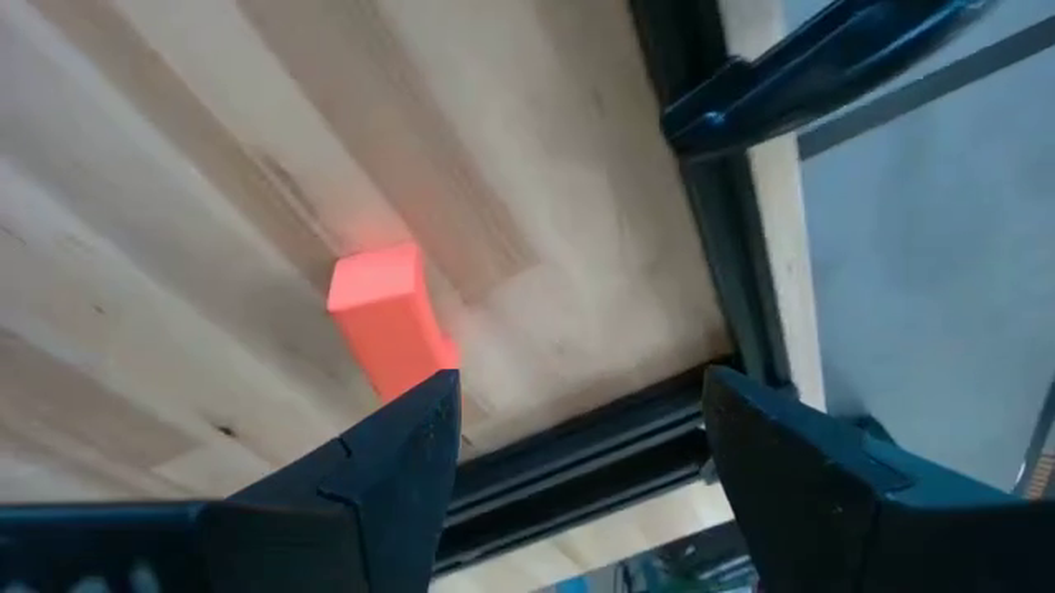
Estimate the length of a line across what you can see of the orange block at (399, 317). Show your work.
Physical span ≈ 3.0 cm
Opposite edges: (347, 337), (429, 306)
Apparent span = √((429 - 347)² + (337 - 306)²) = 88 px
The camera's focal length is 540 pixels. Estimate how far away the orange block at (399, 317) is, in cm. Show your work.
Depth = focal length · physical span / apparent span = 540 · 3.0 / 88 = 18.4 cm
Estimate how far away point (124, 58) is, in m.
0.146
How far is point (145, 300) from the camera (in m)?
0.196
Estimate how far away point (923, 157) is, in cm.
127.3
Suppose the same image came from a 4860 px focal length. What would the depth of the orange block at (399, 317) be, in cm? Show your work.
Depth = focal length · physical span / apparent span = 4860 · 3.0 / 88 = 165.7 cm
